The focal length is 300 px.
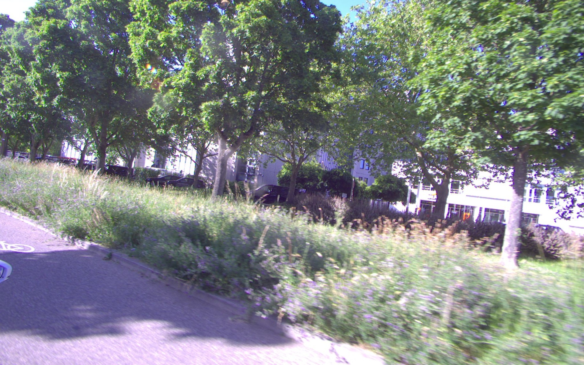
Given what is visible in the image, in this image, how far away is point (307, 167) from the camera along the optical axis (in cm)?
3065

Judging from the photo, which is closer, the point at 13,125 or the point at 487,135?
the point at 487,135

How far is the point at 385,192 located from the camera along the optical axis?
30.1m

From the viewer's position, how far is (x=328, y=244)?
5.52 metres

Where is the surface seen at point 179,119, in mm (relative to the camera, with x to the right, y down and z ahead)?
(-6052, -3620, 15936)

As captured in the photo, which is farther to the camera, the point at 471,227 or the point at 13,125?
the point at 13,125

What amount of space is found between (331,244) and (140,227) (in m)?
3.63

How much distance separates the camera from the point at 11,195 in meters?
6.83

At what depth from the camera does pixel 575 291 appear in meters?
3.30

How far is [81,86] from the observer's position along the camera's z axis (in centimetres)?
1565

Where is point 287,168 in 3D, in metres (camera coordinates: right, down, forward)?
(-0.73, -2.61, 37.73)

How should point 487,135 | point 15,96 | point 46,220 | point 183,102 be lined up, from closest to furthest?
1. point 46,220
2. point 487,135
3. point 183,102
4. point 15,96

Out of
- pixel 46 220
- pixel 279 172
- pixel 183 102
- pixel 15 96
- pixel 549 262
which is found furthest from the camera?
pixel 279 172

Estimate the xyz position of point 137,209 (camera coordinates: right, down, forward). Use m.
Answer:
(-3.07, 0.36, 5.90)

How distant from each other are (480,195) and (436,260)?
4239 cm

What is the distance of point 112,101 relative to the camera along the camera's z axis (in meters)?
16.7

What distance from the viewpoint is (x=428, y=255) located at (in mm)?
3789

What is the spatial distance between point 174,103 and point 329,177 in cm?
2318

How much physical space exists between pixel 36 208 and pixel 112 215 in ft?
9.06

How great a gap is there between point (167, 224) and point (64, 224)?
6.33 feet

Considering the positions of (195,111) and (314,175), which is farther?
(314,175)

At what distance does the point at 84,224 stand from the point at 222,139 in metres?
9.44

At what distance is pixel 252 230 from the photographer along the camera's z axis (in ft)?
15.4
